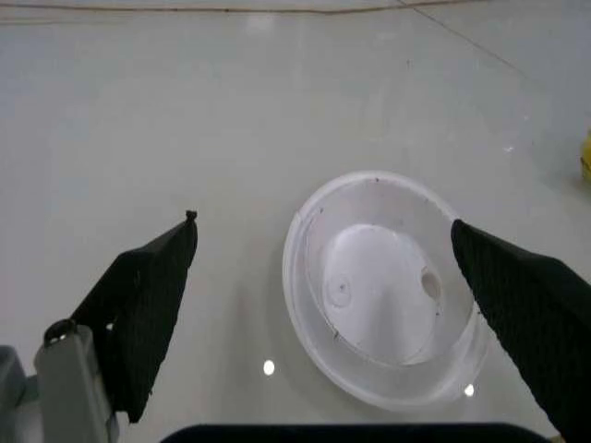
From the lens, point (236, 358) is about 5.3 in away.
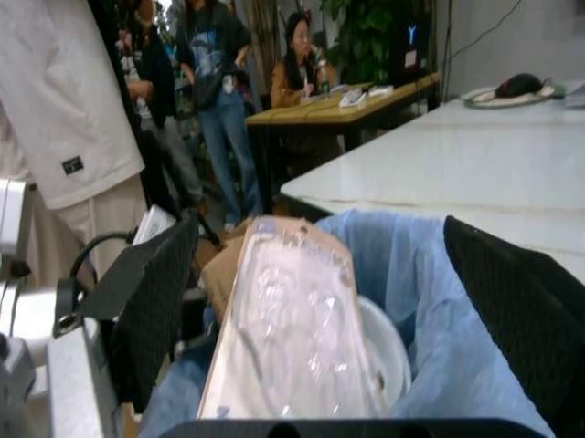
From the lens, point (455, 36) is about 95.2 in away.
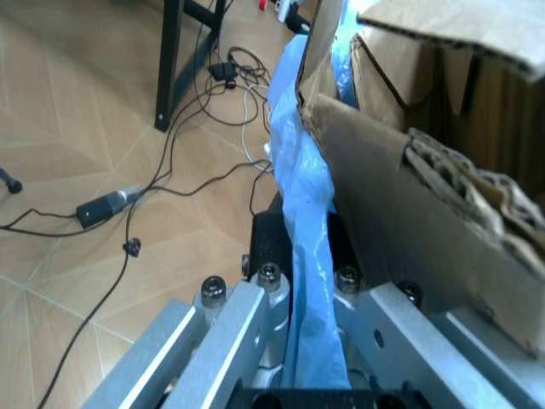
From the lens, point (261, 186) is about 49.3 in away.
